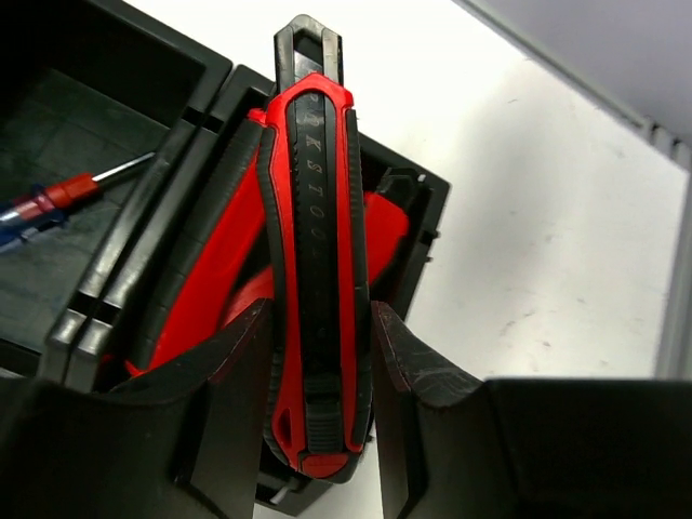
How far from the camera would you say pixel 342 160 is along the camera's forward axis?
0.424ft

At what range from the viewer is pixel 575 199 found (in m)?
0.35

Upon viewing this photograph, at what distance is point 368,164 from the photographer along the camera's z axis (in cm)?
21.2

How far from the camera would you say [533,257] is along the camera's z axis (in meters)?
0.32

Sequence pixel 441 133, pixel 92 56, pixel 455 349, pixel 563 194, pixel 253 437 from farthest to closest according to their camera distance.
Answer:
pixel 563 194 → pixel 441 133 → pixel 455 349 → pixel 92 56 → pixel 253 437

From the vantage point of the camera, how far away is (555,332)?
0.32 metres

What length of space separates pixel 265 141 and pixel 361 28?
0.23 metres

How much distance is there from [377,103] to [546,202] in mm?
158

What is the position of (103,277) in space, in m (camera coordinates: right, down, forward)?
(-0.088, 0.005, 0.158)

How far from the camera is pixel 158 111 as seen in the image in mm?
242

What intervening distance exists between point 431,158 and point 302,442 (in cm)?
23.4

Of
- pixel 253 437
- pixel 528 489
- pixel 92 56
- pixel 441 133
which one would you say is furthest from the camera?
pixel 441 133

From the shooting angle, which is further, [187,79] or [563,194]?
[563,194]

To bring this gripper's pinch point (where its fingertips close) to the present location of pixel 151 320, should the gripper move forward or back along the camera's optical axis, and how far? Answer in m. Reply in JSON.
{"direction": "forward", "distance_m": 0.029}

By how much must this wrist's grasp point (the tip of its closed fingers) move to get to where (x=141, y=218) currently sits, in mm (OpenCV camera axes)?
(-72, -34, 16)

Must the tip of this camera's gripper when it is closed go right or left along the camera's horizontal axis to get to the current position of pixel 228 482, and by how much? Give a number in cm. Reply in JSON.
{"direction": "left", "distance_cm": 1.8}

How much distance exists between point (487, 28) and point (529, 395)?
15.89 inches

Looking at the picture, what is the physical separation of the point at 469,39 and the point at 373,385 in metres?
0.32

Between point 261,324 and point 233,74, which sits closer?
point 261,324

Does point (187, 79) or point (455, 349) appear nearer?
point (187, 79)

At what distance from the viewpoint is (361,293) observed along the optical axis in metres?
0.13

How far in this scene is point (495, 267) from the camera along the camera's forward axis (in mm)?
311

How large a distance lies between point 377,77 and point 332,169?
0.21 m

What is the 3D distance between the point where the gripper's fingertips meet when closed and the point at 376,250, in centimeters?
6.4

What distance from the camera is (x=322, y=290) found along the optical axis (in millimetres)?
131

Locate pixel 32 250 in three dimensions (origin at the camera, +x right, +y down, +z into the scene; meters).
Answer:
(-0.159, -0.007, 0.219)

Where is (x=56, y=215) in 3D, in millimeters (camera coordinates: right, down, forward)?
(-145, -25, 217)
